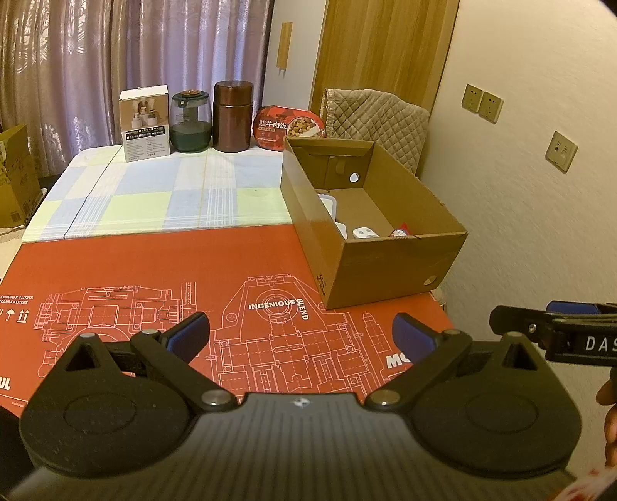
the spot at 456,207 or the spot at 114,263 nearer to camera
spot at 114,263
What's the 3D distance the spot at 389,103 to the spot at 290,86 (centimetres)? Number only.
40.3
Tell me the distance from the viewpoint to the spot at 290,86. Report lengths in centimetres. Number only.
100.9
